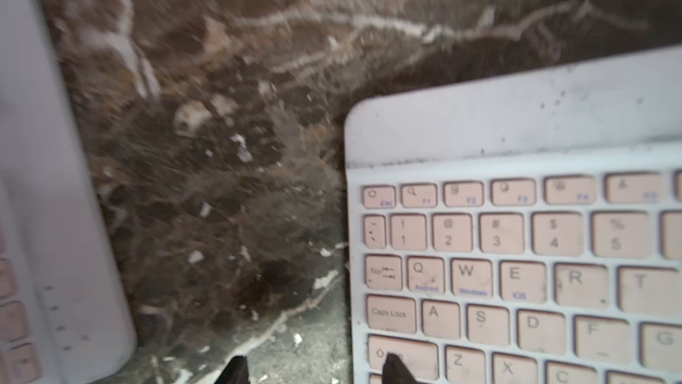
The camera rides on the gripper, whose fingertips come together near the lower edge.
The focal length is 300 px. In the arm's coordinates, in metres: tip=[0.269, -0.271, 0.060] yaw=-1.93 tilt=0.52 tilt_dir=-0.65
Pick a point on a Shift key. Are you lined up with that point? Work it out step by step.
Shift key: at (420, 354)
Spot straight below the gripper: (298, 320)
Error right in the picture ~ 0.044 m
Error up in the picture ~ -0.005 m
Picture right, in the arm's axes = (cos(yaw), sin(yaw)) = (cos(-1.93), sin(-1.93)) = (-0.352, -0.936)
Picture up, in the arm's axes = (-sin(yaw), cos(yaw)) = (0.936, -0.352)
Move = error right * picture right + error up * picture up = 0.044 * (-0.352, -0.936) + (-0.005) * (0.936, -0.352) = (-0.020, -0.039) m
Goal = tip + move = (0.269, -0.271) + (-0.020, -0.039) = (0.249, -0.310) m
Distance to move = sqrt((-0.020)**2 + (-0.039)**2) = 0.044 m
Lined up (within 0.02 m)? 0.044 >= 0.02, so no
